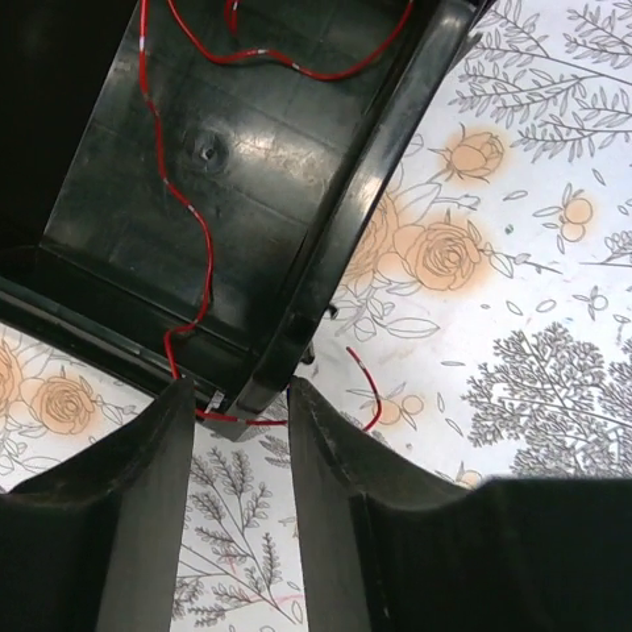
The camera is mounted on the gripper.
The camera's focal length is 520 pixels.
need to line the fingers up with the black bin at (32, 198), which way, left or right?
left
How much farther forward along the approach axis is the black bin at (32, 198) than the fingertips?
about 7.5 centimetres
